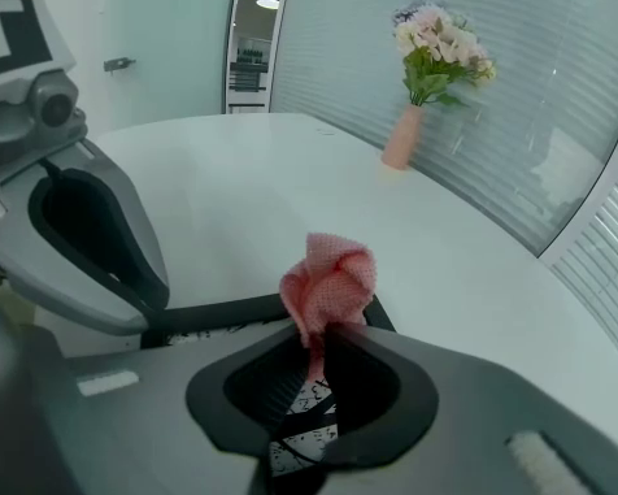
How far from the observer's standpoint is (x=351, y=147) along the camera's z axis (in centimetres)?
39.3

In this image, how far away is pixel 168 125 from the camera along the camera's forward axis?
35.5 centimetres

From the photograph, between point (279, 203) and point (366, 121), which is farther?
point (366, 121)

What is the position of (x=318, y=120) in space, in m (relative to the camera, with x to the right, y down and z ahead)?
(0.028, -0.396, 0.534)

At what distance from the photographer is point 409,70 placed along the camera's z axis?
216 mm

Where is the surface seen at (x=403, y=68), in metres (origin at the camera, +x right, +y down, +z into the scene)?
(0.213, -0.401, 0.307)

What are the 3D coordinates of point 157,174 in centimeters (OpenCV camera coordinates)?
(-20.8, -9.3, 21.9)

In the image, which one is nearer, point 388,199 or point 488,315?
point 488,315

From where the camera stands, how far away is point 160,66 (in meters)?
0.854

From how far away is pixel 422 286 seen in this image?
0.551ft

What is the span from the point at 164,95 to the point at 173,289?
174.8 cm

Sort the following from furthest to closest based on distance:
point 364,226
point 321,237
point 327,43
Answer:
point 327,43 > point 364,226 > point 321,237

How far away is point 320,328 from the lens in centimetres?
10.7

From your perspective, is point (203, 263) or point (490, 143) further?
point (490, 143)

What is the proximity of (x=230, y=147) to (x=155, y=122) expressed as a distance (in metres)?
0.301

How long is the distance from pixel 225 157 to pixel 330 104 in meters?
0.439

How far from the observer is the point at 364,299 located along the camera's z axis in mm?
102

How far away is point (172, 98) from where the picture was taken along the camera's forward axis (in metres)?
1.058

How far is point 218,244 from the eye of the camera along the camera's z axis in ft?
0.538

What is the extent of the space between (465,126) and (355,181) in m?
0.266

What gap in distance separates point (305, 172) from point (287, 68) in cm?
66.4

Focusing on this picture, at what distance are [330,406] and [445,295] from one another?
0.139 meters

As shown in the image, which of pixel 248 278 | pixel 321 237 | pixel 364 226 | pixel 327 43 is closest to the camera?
pixel 321 237
